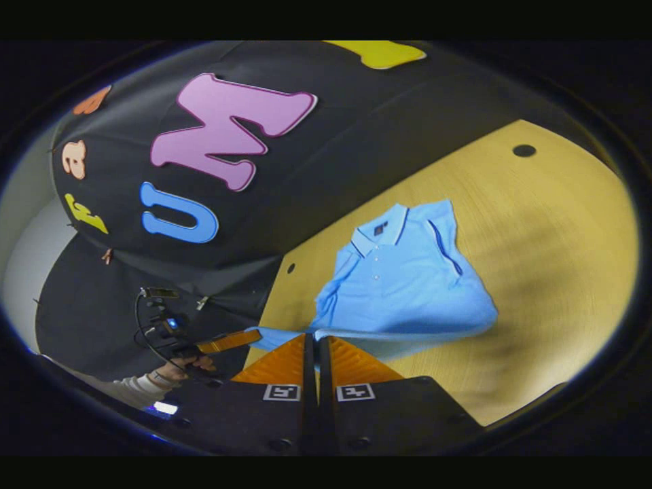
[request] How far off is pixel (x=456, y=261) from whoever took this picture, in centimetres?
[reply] Approximately 26.4 centimetres.
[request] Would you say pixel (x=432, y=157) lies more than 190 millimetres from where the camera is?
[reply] Yes.
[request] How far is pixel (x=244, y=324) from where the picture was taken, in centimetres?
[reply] Approximately 104.6 centimetres.
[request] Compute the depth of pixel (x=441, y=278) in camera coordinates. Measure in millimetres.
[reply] Approximately 272 millimetres.
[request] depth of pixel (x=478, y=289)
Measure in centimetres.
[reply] Approximately 20.9 centimetres.
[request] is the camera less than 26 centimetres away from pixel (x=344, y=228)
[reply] No.
